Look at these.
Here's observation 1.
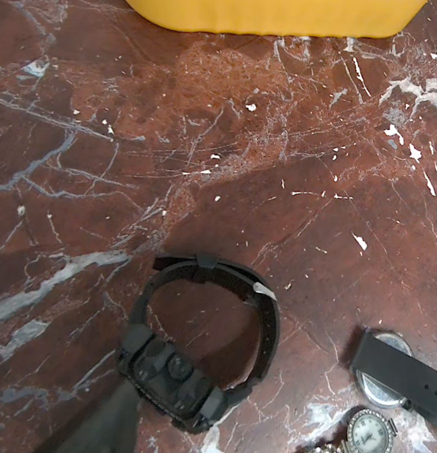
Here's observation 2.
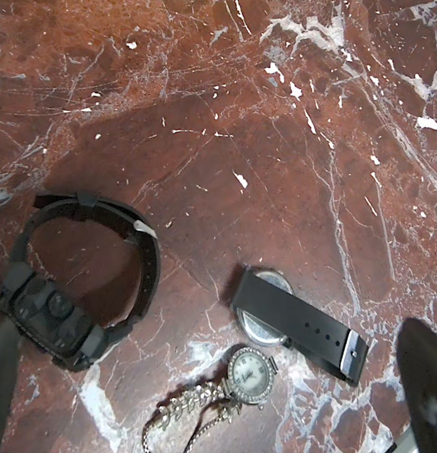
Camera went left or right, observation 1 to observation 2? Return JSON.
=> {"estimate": "right"}
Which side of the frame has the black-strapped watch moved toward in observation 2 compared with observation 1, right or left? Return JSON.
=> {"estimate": "left"}
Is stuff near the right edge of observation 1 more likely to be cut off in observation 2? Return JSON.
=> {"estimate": "no"}
